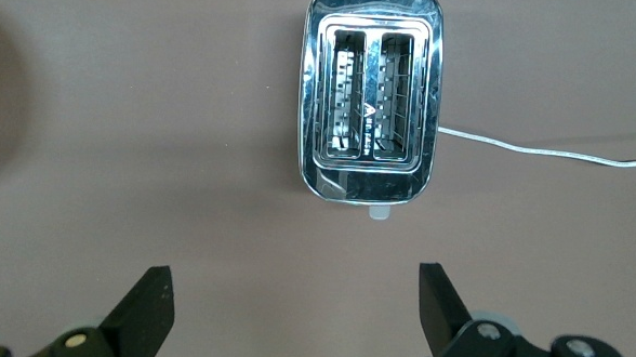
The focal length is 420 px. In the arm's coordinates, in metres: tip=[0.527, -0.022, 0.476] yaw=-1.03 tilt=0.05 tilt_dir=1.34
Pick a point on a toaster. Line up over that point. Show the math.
Toaster: at (373, 107)
Spot straight below the gripper: (321, 151)
Offset right in the picture ≈ 0.058 m
Offset up in the picture ≈ 0.047 m
Picture right, in the arm's axes = (cos(yaw), sin(yaw)) = (cos(-1.03), sin(-1.03)) = (0.515, -0.857)
Picture up, in the arm's axes = (-sin(yaw), cos(yaw)) = (0.857, 0.515)
Move = offset right × picture right + offset up × picture up = 0.058 × (0.515, -0.857) + 0.047 × (0.857, 0.515) = (0.070, -0.026) m
Target = tip + move = (0.527, -0.022) + (0.070, -0.026) = (0.597, -0.048) m
Distance to move = √(0.070² + (-0.026)²) = 0.075 m
Lined up before the move (within 0.02 m)? 0.075 ≥ 0.02, so no
